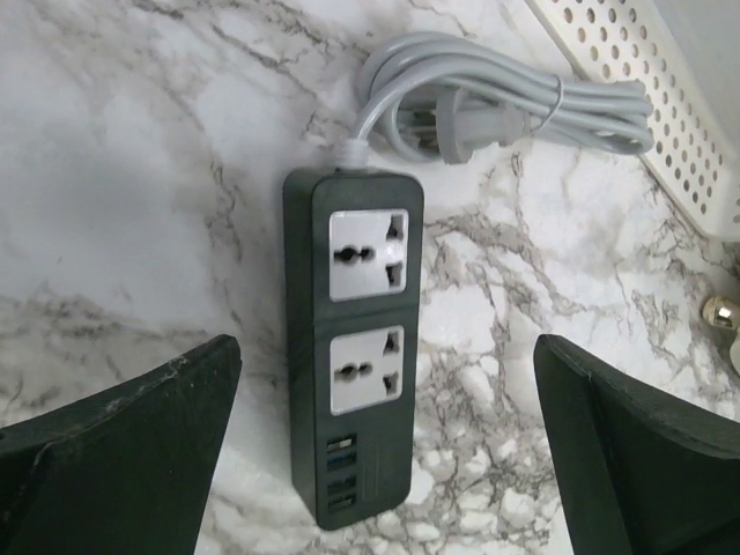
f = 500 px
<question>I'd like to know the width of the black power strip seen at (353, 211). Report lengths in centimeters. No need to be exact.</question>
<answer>Looks like 5 centimeters.</answer>
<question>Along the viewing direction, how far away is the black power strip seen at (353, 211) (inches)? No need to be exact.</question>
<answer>The depth is 7 inches.</answer>
